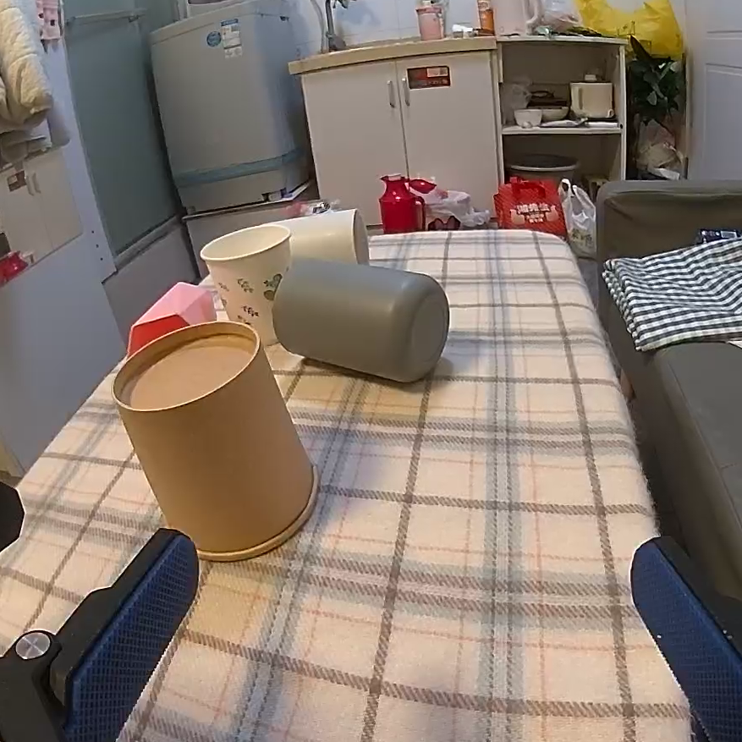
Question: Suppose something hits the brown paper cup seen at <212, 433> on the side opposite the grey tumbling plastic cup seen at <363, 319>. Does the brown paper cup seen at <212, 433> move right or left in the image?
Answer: right

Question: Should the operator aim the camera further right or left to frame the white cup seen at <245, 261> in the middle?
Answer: left

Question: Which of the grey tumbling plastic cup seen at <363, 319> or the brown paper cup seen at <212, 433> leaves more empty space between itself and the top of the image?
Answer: the brown paper cup

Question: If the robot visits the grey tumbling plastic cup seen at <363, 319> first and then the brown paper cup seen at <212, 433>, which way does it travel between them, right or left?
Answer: left

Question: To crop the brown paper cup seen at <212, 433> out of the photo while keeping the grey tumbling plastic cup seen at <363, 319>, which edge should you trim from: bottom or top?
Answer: bottom

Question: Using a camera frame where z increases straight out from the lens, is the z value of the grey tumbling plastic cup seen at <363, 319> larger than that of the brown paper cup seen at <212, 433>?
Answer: yes

